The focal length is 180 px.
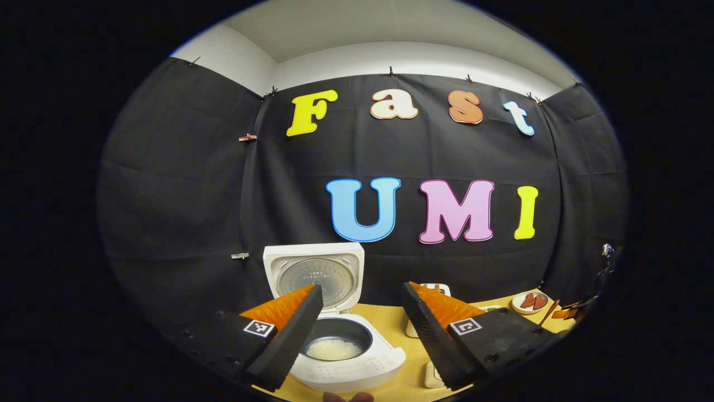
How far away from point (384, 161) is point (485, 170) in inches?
18.61

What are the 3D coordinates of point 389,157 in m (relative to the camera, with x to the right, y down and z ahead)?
(0.141, -0.235, 0.757)

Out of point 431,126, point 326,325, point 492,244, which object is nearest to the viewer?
point 326,325

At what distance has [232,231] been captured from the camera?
762mm

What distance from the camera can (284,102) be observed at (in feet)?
2.831

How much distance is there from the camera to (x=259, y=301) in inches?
31.49

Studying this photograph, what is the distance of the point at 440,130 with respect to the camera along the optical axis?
2.320 feet

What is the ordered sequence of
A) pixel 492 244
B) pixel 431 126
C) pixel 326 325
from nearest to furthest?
pixel 326 325 < pixel 492 244 < pixel 431 126

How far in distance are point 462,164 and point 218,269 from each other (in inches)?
50.71

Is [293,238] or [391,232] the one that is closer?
[391,232]

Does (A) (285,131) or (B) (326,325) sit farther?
(A) (285,131)

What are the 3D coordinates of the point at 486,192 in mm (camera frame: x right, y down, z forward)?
(561, -60, 629)

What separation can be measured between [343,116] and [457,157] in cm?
59.1

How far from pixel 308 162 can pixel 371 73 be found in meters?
0.719

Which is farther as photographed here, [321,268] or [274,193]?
[274,193]

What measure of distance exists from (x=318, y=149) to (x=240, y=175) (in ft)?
1.560

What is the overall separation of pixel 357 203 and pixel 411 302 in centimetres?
66.7

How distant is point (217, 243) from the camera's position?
66.3 cm

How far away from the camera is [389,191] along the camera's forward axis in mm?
749

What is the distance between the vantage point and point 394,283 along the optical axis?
0.715 metres

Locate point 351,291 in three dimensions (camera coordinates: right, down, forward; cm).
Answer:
(-1.6, 26.7, 43.3)

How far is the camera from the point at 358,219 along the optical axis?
30.25 inches

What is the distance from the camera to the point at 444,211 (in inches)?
26.76
